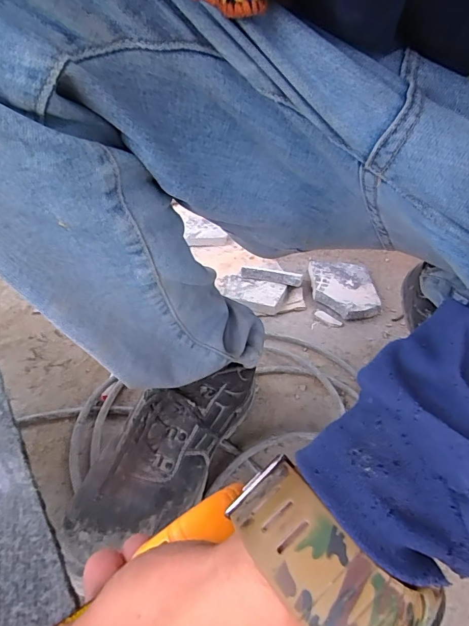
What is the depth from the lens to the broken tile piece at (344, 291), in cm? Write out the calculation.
Edges: (311, 294), (378, 294)
Physical span across the line of sight ~ 12.7 cm
Apparent span = 378 - 311 = 67 px
Focal length ~ 400 px
Depth = focal length * physical span / apparent span = 400 * 12.7 / 67 = 75.8 cm
